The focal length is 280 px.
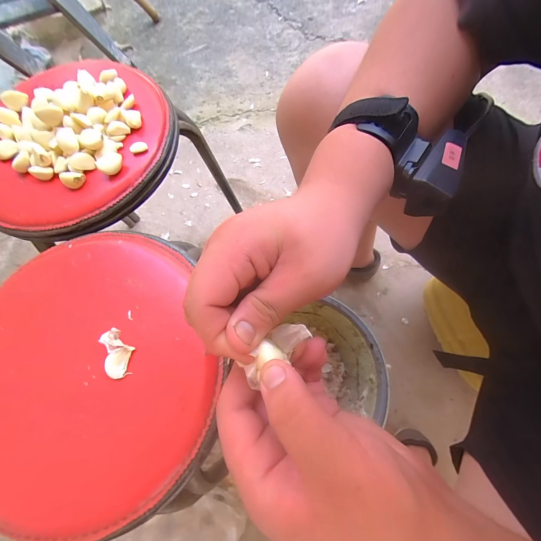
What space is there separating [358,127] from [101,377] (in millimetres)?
310

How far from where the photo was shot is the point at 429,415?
61.7 cm

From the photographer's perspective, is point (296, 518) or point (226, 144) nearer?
point (296, 518)

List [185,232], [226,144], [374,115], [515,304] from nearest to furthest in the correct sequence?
[374,115], [515,304], [185,232], [226,144]

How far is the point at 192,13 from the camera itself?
3.842 ft

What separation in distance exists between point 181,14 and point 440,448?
174.3 cm

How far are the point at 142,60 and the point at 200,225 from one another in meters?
0.93

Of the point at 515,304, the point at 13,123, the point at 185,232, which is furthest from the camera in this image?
the point at 185,232

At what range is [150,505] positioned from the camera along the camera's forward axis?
23.7 centimetres

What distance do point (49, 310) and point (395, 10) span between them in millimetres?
415

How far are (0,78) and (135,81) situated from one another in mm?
1285

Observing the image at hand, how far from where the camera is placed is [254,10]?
1136 millimetres

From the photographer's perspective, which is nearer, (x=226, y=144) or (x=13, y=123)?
(x=13, y=123)

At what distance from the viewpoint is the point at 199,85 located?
1060 millimetres

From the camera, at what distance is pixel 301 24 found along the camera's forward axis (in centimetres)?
109.7

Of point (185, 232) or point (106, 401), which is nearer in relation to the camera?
point (106, 401)

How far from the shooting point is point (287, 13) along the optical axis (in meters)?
1.11

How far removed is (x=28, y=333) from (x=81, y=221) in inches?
5.30

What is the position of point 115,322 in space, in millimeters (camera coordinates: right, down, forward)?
(-156, 52, 280)

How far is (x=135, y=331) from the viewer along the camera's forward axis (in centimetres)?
27.6

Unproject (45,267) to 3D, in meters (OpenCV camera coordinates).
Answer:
(-0.249, -0.003, 0.307)

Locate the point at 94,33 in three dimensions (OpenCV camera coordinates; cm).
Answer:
(-59.5, -79.9, 93.8)

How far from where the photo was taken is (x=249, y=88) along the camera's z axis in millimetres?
1028
